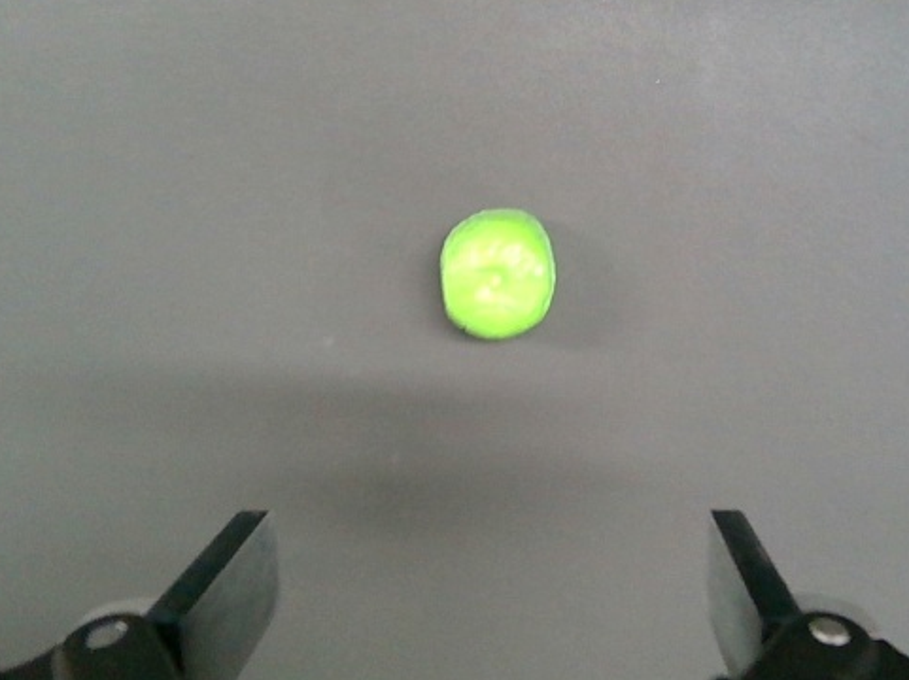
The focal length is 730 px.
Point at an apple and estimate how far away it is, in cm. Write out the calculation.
Position in the image: (497, 276)
Edge pixels: (492, 209), (503, 339)
Apparent size = sqrt((503 - 492)**2 + (339 - 209)**2) = 130 px
Actual size ~ 7.2 cm
Distance from the camera = focal length * actual size / apparent size = 730 * 7.2 / 130 = 40.4 cm
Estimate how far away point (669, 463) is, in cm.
47.4
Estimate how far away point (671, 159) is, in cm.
45.1
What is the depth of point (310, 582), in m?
0.483
